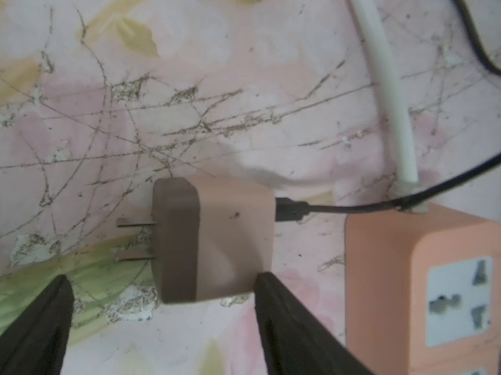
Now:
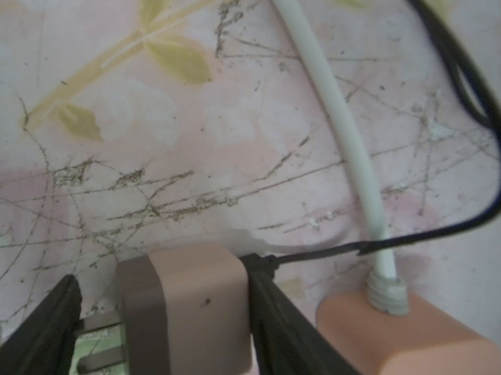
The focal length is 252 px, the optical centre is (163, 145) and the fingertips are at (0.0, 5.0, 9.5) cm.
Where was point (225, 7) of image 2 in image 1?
out of view
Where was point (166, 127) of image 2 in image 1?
[218, 46]
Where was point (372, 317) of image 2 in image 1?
[398, 217]
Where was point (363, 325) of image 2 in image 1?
[393, 221]
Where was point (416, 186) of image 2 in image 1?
[431, 108]
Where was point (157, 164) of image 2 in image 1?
[209, 82]
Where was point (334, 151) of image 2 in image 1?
[365, 74]
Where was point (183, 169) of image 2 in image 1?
[234, 87]
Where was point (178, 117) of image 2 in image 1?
[229, 36]
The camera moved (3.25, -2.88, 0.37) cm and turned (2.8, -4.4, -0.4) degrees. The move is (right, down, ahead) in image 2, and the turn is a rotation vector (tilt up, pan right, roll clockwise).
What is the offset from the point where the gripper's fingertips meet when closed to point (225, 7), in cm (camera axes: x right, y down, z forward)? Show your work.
In image 1: out of view, so can't triangulate
Depth ≈ 10.7 cm
Right of the camera ≈ 2.6 cm
Down from the camera ≈ -5.5 cm
Offset = (right, down, depth) - fingertips = (2.6, -5.5, 10.7) - (0.0, 5.0, 9.5) = (2.6, -10.5, 1.2) cm
Between the fingers? no
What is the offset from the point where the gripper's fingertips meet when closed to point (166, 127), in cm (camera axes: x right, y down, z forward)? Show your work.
In image 1: (218, 46)
Lens distortion: small
Without the rotation = (218, 46) rotated by (-2.8, 4.4, 0.4) degrees = (238, 59)
Parallax in x = 238 - 166 = 72 px
Pixels from centre = 238 - 163 = 75 px
Depth = (focal length * move right - pixels from centre * move ahead) / parallax = (252 * 3.25 - 75 * 0.37) / 72 = (819 - 27.75) / 72 = 791.25 / 72 = 11.0 cm
Right of the camera = (x - centre x) * depth / focal length = (166 - 163) * 11.0 / 252 = 0.1 cm
Down from the camera = (y - centre y) * depth / focal length = (127 - 145) * 11.0 / 252 = -0.8 cm
Offset = (right, down, depth) - fingertips = (0.1, -0.8, 11.0) - (0.0, 5.0, 9.5) = (0.1, -5.8, 1.5) cm
Between the fingers? no
